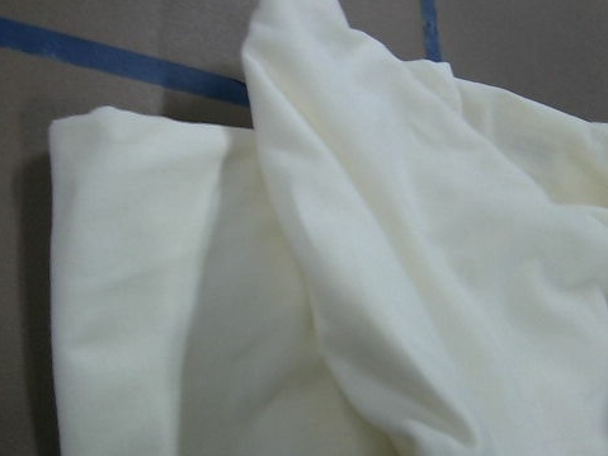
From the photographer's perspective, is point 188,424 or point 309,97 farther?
point 309,97

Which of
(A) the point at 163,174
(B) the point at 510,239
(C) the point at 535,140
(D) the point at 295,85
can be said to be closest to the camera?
(A) the point at 163,174

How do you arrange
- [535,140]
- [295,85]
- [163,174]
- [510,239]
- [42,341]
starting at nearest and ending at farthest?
1. [42,341]
2. [163,174]
3. [295,85]
4. [510,239]
5. [535,140]

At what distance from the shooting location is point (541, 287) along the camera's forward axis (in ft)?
0.831

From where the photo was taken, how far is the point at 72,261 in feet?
0.515

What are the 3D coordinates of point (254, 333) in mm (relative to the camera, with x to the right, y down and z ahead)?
(-15, 33, 183)

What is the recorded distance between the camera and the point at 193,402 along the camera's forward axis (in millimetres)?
170

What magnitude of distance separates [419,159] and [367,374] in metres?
0.094

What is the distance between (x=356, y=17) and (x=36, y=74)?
0.130 m

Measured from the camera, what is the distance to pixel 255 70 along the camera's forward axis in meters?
0.198

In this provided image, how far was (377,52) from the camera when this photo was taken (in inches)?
9.33

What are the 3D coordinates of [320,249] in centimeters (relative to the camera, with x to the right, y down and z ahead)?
(0.5, 0.7, 18.6)

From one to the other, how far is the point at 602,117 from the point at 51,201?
0.280m

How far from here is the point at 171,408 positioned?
6.55 inches

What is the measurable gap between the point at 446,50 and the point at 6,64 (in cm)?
18.2

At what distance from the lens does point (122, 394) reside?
159 millimetres

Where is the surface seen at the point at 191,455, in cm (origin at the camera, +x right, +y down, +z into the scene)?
(-3.2, 6.5, 16.7)

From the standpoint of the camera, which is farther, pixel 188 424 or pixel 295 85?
pixel 295 85

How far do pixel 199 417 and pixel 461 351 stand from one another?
0.098 m

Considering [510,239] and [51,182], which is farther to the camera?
[510,239]

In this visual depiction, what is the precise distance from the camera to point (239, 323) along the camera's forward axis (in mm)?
182

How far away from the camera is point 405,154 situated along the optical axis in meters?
0.235

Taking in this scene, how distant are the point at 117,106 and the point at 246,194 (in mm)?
49
